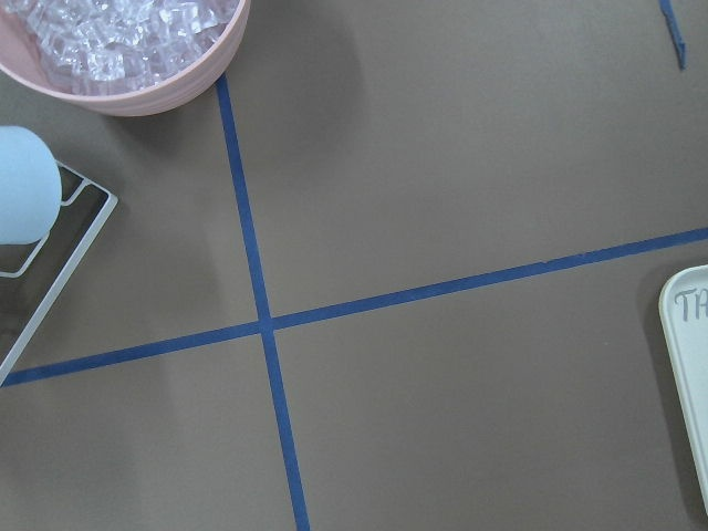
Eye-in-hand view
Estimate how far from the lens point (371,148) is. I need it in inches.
16.9 inches
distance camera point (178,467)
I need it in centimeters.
39.5 centimeters
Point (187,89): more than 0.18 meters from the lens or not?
yes
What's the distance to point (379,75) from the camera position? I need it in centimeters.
43.7 centimeters
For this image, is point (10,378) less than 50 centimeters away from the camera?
yes
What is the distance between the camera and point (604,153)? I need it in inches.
17.2 inches
